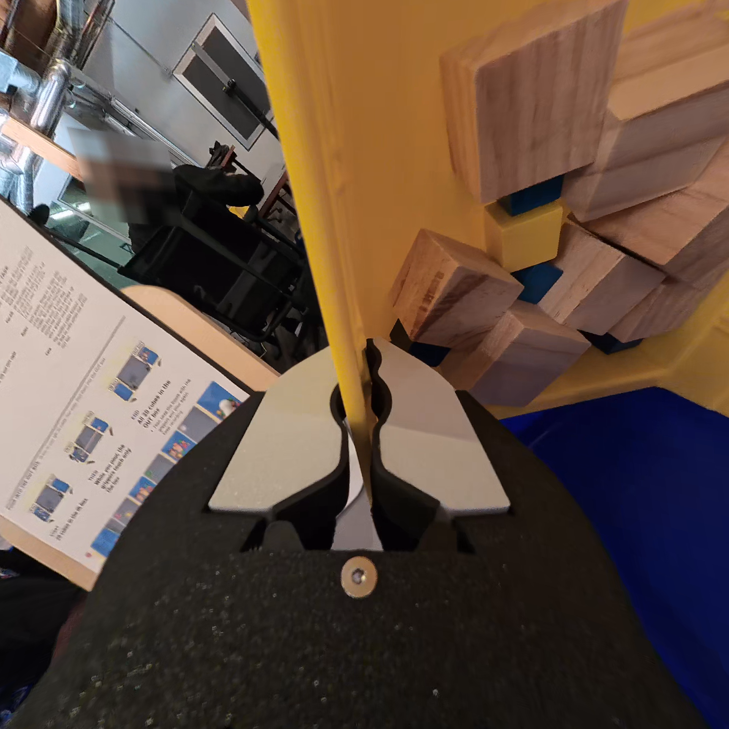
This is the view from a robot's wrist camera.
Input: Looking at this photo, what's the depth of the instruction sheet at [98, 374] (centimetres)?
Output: Approximately 28.4 centimetres.
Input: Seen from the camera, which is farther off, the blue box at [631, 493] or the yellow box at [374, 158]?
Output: The blue box sits farther back.
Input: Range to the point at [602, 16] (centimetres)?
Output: Estimated at 8.1 centimetres.
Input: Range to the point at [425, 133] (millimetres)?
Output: 125 millimetres or so.
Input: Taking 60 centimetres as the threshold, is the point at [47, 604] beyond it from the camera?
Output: yes
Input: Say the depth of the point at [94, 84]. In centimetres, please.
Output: I'd say 381.6 centimetres.
